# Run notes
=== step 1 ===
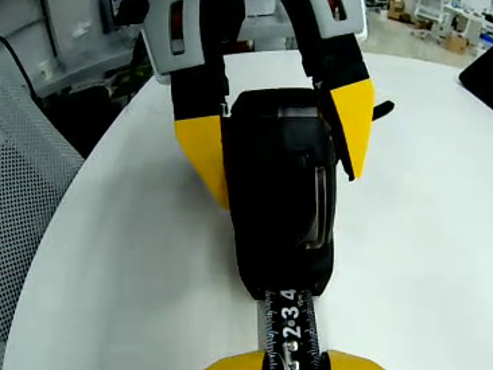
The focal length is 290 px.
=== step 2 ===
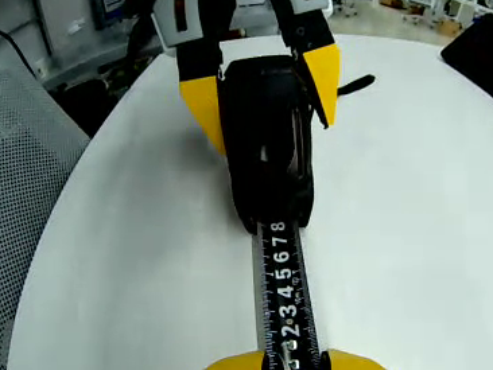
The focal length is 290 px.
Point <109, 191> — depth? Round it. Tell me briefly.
Approximately 0.23 metres.

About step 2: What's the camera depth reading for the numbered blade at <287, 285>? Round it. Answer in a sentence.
That's 0.13 metres.

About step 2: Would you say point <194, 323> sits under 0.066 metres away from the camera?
No

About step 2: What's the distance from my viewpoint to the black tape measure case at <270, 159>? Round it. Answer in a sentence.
The camera is 0.15 metres from the black tape measure case at <270, 159>.

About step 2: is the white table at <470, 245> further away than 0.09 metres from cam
Yes

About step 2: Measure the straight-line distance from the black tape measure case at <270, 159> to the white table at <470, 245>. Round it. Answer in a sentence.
I get 0.13 metres.

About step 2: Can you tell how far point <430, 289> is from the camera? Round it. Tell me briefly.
0.12 metres, roughly.

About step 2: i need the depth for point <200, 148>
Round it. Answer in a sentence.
Point <200, 148> sits about 0.24 metres away.

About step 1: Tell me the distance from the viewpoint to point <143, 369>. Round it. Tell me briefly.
0.12 metres, roughly.

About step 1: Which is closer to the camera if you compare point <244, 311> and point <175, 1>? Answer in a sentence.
That would be point <175, 1>.

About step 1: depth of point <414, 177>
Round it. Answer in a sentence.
Its depth is about 0.19 metres.

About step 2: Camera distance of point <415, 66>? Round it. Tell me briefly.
0.30 metres.

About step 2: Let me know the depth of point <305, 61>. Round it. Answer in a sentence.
I'd estimate 0.15 metres.

